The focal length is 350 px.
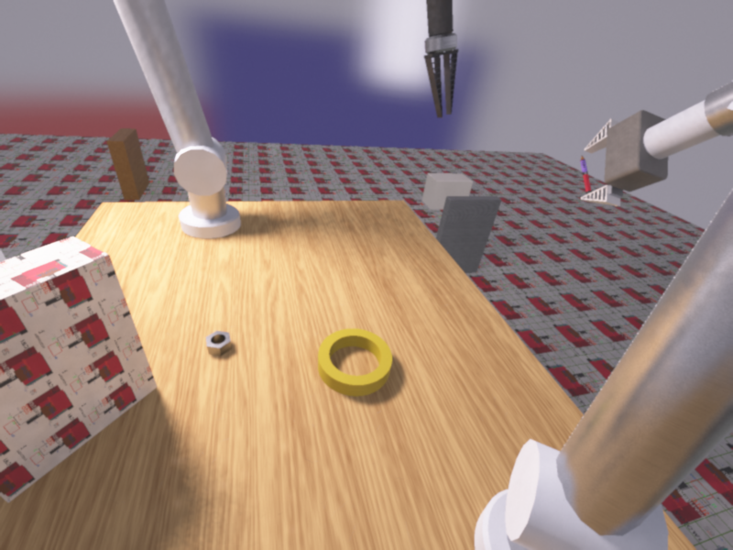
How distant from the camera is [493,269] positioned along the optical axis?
252.1 centimetres

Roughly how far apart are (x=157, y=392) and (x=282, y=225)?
48.9cm

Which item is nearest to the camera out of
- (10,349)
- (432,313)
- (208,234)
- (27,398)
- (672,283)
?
(672,283)

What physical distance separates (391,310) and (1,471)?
1.656 ft

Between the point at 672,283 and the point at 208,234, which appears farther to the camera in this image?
the point at 208,234

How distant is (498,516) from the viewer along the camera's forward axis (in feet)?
1.12

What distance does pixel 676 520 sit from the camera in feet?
4.11

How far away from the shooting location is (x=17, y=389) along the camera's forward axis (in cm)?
31.0

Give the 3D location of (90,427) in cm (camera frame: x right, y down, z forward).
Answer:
(-30.5, 16.8, 38.8)

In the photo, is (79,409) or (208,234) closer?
(79,409)

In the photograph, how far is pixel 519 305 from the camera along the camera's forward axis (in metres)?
2.20

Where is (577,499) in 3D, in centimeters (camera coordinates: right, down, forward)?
(14.9, 15.9, 24.8)

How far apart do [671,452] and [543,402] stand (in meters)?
0.32

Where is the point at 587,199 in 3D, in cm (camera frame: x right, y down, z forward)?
(37.8, -12.9, 60.0)

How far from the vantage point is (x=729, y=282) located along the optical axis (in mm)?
168

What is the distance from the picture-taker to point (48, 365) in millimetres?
325

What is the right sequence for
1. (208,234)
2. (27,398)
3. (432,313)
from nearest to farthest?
(27,398)
(432,313)
(208,234)

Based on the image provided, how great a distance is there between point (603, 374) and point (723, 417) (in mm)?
1956

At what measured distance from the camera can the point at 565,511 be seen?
252mm

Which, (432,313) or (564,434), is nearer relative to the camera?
(564,434)

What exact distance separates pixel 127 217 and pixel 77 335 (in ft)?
1.85

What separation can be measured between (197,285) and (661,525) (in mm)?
659

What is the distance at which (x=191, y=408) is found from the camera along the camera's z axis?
1.433 ft
